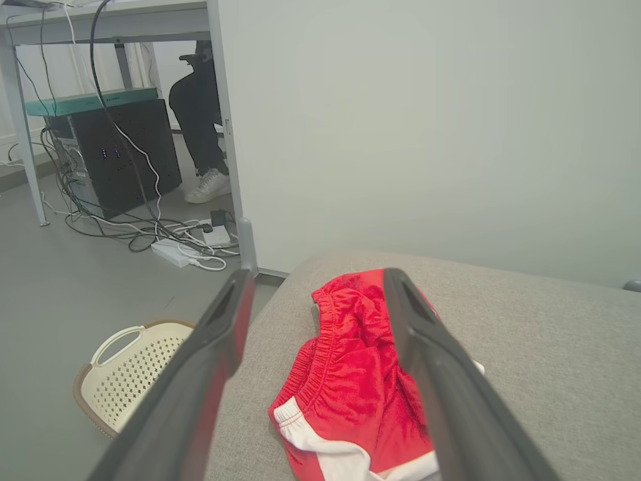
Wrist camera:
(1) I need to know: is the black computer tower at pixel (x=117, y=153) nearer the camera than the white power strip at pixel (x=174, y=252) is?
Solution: no
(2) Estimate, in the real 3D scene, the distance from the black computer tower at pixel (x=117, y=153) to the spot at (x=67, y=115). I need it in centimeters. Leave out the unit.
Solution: 24.8
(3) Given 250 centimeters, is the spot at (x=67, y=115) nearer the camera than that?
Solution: yes
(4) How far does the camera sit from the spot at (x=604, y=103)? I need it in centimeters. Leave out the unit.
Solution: 55.2
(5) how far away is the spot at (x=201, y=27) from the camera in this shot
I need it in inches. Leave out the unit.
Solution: 30.6
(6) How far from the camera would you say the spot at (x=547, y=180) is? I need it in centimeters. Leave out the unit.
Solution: 63.6
